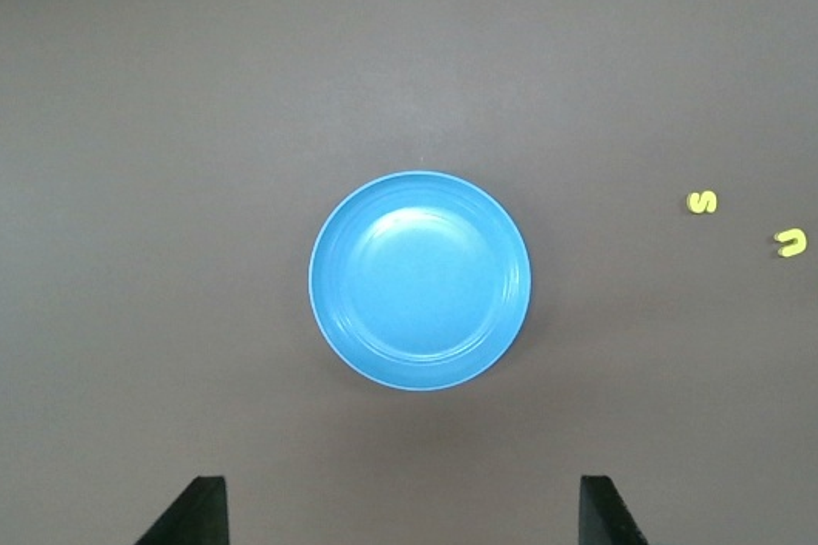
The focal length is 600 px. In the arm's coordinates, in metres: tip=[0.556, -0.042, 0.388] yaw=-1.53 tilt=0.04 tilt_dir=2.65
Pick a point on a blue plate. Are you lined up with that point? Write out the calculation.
Blue plate: at (419, 272)
Going straight down, the gripper lands at: (440, 279)
Error right in the image: about -0.020 m
Error up in the image: about 0.007 m
Image right, in the arm's axes = (cos(yaw), sin(yaw)) = (cos(-1.53), sin(-1.53)) = (0.041, -0.999)
Image up, in the arm's axes = (-sin(yaw), cos(yaw)) = (0.999, 0.041)
Move = error right * image right + error up * image up = -0.020 * (0.041, -0.999) + 0.007 * (0.999, 0.041) = (0.006, 0.020) m
Target = tip + move = (0.556, -0.042) + (0.006, 0.020) = (0.562, -0.022) m
Distance to move = sqrt(0.006^2 + 0.020^2) = 0.021 m
Lined up (within 0.02 m)? 0.021 >= 0.02, so no
